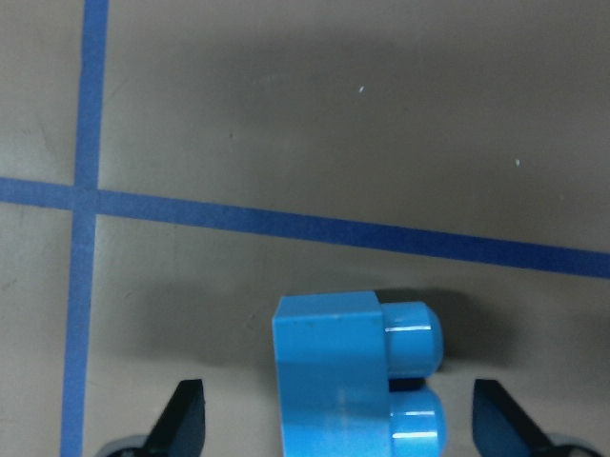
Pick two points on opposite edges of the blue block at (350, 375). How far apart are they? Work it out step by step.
Actual span ≈ 5.4 cm
Endpoints: (277, 377), (430, 373)
Span in pixels = sqrt((430 - 277)^2 + (377 - 373)^2) = 153 px
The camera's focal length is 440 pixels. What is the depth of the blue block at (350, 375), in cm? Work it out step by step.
Depth = focal length * actual span / span in pixels = 440 * 5.4 / 153 = 15.5 cm
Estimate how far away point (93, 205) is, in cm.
17.9
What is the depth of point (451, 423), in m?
0.18
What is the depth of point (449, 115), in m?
0.17
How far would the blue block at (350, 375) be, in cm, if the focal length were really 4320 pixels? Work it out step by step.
Depth = focal length * actual span / span in pixels = 4320 * 5.4 / 153 = 152.5 cm
